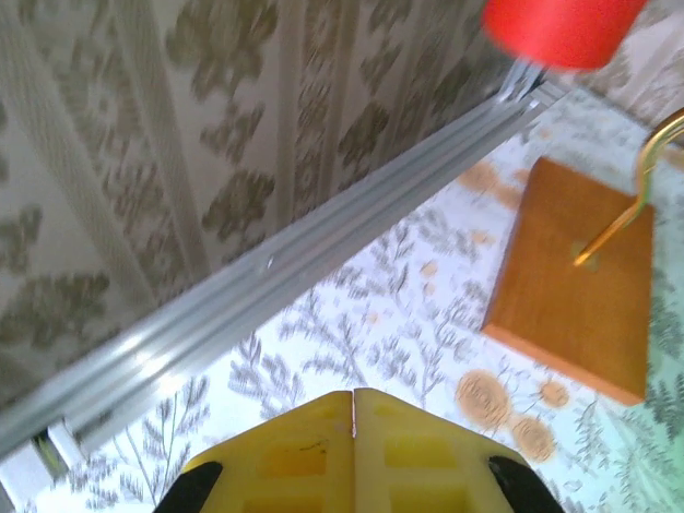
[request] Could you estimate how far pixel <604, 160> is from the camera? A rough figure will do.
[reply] Approx. 46 cm.
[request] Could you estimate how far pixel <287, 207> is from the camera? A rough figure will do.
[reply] Approx. 39 cm.
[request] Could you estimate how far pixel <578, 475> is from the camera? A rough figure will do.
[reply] Approx. 28 cm.
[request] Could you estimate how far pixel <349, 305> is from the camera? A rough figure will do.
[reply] Approx. 32 cm.
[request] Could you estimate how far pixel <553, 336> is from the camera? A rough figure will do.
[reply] Approx. 31 cm.
